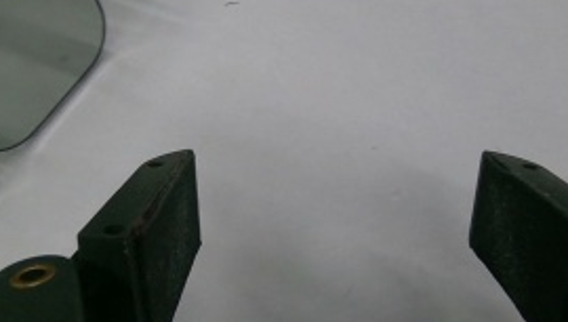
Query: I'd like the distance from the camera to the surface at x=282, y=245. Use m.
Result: approx. 0.125 m
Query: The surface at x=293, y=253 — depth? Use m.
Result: approx. 0.124 m
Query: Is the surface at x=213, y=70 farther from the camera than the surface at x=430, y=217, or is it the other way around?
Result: the surface at x=213, y=70
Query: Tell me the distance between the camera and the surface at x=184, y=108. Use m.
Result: approx. 0.151 m
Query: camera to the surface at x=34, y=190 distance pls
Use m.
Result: approx. 0.137 m
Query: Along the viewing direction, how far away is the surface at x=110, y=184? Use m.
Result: approx. 0.137 m
